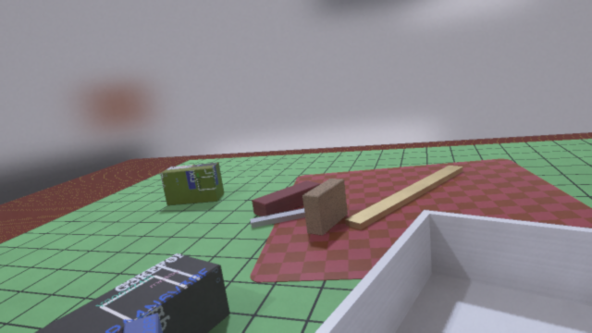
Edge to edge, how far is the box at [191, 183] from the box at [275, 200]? 81 mm
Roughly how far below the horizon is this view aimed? 14 deg
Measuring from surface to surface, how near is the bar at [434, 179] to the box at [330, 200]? 10 mm
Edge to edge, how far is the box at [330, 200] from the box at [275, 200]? 44 mm
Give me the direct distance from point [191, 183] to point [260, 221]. 136 mm
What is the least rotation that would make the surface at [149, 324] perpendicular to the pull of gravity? 0 deg
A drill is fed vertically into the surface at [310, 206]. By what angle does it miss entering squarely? 90 deg
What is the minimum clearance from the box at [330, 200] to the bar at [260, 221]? 11 mm
